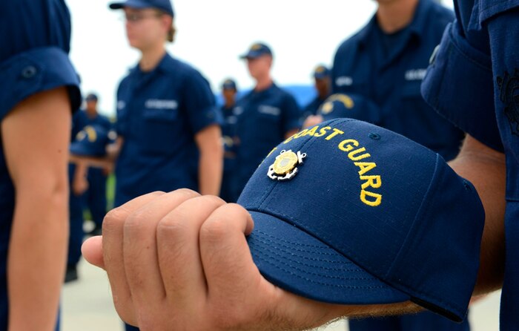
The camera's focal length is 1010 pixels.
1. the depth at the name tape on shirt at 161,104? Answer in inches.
111.4 inches
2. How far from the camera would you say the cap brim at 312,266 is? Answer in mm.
838 millimetres
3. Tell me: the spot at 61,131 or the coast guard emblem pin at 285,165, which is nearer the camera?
the coast guard emblem pin at 285,165
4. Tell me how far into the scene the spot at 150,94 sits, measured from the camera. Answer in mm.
2875 millimetres
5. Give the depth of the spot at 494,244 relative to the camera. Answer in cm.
98.5 centimetres
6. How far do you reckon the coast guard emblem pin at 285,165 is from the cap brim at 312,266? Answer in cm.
11.1 centimetres
